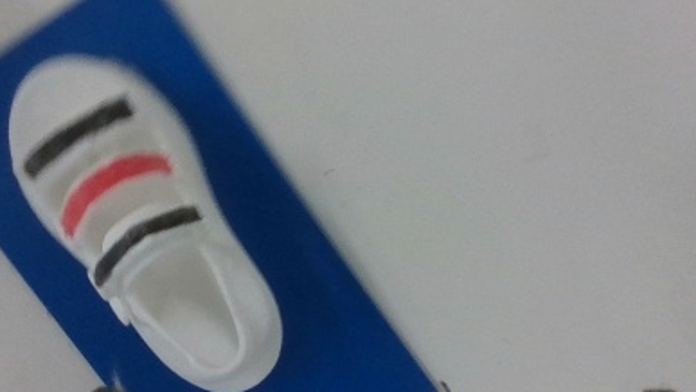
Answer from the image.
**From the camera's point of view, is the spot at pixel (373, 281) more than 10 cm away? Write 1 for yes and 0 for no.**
1

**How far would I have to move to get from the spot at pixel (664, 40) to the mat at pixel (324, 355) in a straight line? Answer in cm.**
18.1 cm

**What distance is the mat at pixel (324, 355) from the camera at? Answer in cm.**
30.4 cm

